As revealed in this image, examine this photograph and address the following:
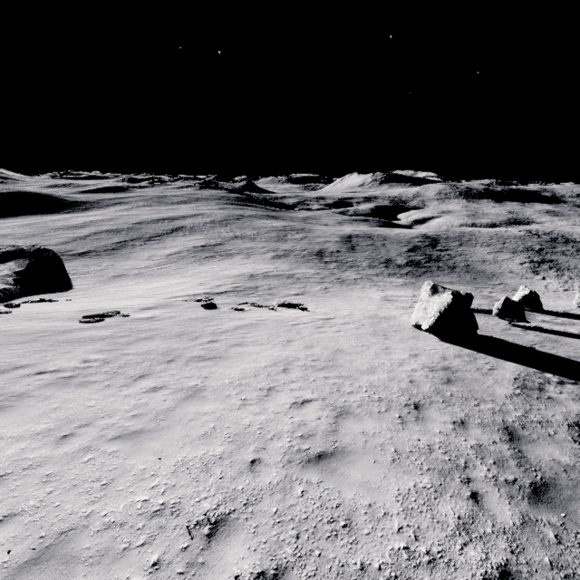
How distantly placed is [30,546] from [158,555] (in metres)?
1.75

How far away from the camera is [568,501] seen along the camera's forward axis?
5.38m

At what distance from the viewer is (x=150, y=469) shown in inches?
213

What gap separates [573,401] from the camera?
28.7ft

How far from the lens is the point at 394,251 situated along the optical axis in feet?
182

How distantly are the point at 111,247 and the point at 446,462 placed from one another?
68.7 meters

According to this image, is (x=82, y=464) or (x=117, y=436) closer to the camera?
(x=82, y=464)

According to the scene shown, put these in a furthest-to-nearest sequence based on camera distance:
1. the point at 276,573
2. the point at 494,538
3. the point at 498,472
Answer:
1. the point at 498,472
2. the point at 494,538
3. the point at 276,573

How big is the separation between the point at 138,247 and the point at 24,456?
61.4 meters

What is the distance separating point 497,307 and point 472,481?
15.2 m

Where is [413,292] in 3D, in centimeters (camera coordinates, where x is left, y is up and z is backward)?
(-1385, -25, -3247)

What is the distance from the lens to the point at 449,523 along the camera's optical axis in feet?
15.5

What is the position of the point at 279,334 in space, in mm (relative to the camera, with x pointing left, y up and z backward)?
(485, -2089, -13508)

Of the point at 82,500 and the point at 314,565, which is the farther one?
the point at 82,500

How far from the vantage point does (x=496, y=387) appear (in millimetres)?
9312

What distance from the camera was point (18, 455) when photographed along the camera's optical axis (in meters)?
5.61

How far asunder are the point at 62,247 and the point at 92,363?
215 feet

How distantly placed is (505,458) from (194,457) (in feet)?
21.8

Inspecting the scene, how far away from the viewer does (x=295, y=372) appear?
9.62 meters

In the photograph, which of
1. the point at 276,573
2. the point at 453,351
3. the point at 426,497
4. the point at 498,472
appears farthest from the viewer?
the point at 453,351

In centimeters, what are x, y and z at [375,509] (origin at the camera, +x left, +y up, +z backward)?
(-144, -370, -488)

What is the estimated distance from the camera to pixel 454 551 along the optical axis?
4.30m
